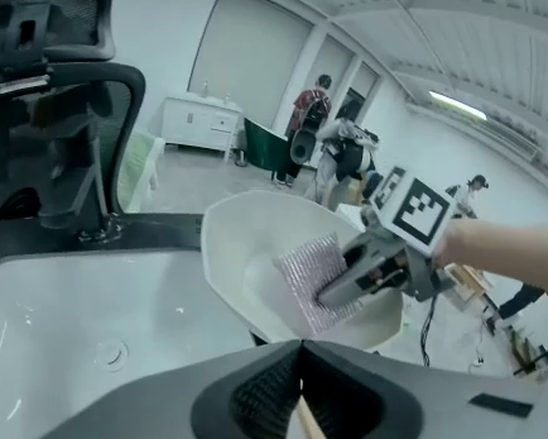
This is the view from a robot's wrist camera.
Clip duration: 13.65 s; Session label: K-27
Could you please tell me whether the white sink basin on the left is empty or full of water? The white sink basin on the left looks empty.
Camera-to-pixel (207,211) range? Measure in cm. About 24.9 cm.
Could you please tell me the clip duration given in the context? 13.65 s
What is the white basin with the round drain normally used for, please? Washing things
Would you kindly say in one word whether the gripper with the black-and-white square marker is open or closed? Closed
